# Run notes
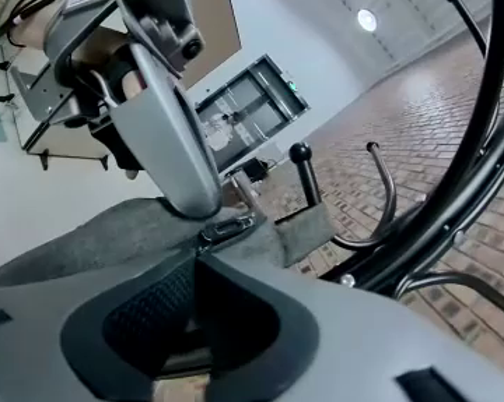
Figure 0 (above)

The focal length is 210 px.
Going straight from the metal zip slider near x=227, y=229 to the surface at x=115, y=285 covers 0.08 m.
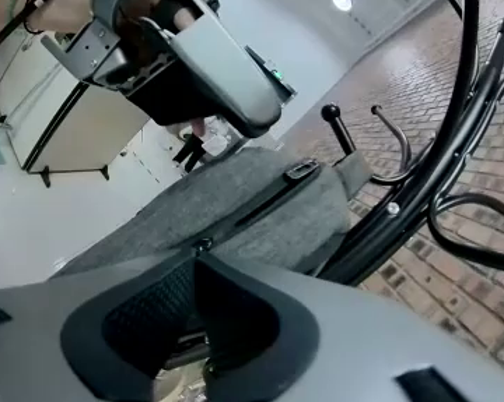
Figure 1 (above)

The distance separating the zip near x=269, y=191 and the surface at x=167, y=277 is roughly 0.09 m.
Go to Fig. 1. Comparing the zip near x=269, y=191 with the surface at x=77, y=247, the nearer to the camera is the zip near x=269, y=191.
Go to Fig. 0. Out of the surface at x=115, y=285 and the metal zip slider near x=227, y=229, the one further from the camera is the metal zip slider near x=227, y=229.
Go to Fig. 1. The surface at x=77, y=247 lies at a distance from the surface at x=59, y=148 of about 0.72 m.
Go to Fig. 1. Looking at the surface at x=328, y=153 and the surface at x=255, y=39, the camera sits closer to the surface at x=328, y=153.
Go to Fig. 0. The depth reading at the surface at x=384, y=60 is 4.41 m.
